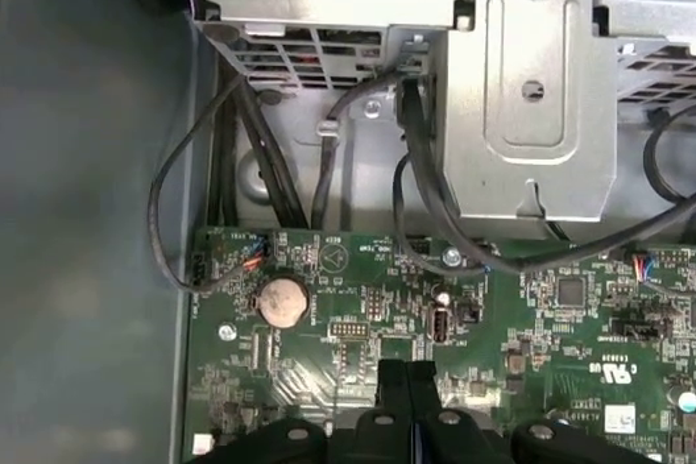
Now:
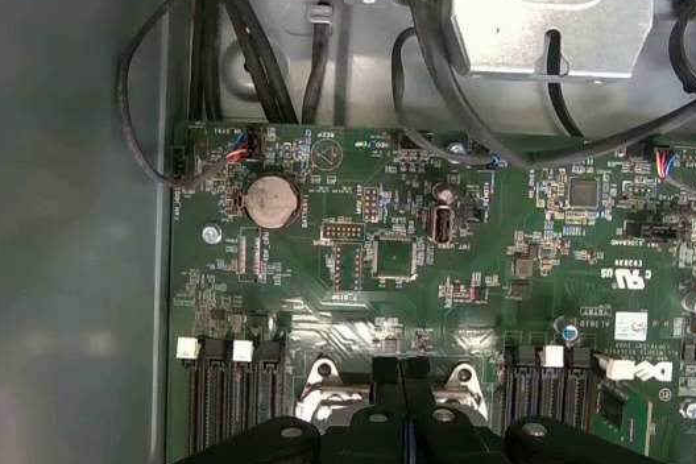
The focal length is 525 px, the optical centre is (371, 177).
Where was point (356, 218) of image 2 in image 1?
[361, 317]
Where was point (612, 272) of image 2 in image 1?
[600, 367]
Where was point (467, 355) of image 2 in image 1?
hidden
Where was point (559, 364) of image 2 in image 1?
hidden
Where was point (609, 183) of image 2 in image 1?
[594, 283]
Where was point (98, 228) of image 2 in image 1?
[129, 341]
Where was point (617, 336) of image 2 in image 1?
[607, 429]
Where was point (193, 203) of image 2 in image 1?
[210, 303]
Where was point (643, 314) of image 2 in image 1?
[631, 407]
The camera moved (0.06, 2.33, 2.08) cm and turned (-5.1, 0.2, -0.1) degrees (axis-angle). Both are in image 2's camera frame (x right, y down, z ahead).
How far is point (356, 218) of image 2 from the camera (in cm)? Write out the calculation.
Match in image 1: (361, 317)
Lens distortion: small
Without the rotation = (361, 317) rotated by (5.1, -0.2, 0.1) degrees = (359, 268)
Parallax in y = 268 - 218 = 50 px
Pixels from centre = 268 - 177 = 91 px
Depth = (focal length * move down - pixels from centre * move ahead) / parallax = (525 * 2.33 - 91 * 2.08) / 50 = (1223.25 - 189.28) / 50 = 1033.97 / 50 = 20.7 cm
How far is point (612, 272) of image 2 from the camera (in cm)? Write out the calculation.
Match in image 1: (600, 367)
Lens distortion: small
Without the rotation = (600, 367) rotated by (5.1, -0.2, 0.1) degrees = (591, 316)
Parallax in y = 316 - 272 = 44 px
Pixels from centre = 316 - 177 = 139 px
Depth = (focal length * move down - pixels from centre * move ahead) / parallax = (525 * 2.33 - 139 * 2.08) / 44 = (1223.25 - 289.12) / 44 = 934.13 / 44 = 21.2 cm
